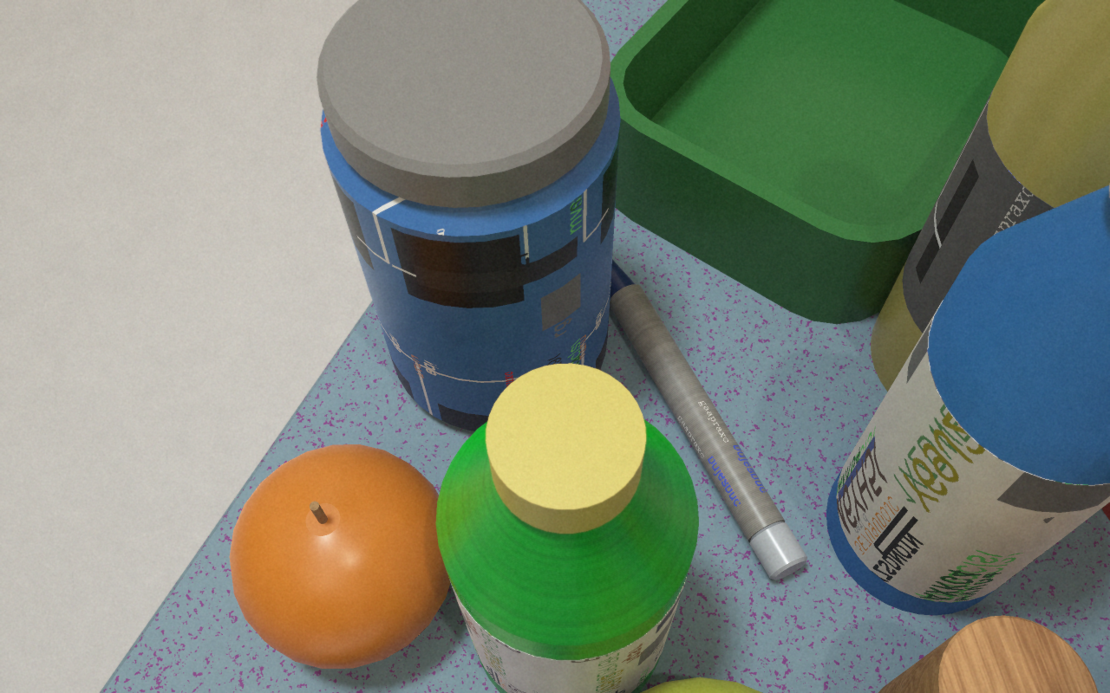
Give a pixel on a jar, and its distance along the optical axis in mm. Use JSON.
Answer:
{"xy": [476, 186], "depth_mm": 226}

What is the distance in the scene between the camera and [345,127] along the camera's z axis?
0.228m

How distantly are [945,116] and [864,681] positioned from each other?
22.8cm

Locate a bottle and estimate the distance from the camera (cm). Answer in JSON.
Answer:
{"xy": [567, 535], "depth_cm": 19.5}

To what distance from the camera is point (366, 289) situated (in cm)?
115.5

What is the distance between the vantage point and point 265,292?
3.790ft

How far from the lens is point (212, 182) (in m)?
1.236

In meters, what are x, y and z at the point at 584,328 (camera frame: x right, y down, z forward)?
(0.009, -0.005, 0.302)

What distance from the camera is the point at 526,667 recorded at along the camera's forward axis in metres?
0.236

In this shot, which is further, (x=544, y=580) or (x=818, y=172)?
(x=818, y=172)

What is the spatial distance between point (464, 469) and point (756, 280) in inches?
6.94

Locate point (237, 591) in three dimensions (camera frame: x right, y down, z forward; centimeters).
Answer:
(-8.6, 6.7, 27.3)

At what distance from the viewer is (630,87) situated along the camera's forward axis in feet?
1.204

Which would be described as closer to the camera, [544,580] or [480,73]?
[544,580]

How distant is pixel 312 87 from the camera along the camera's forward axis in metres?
1.312

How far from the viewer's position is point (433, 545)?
0.275 metres

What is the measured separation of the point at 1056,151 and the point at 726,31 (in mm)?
215

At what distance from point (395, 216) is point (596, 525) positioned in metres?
0.093

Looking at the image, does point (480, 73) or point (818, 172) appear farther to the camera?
point (818, 172)
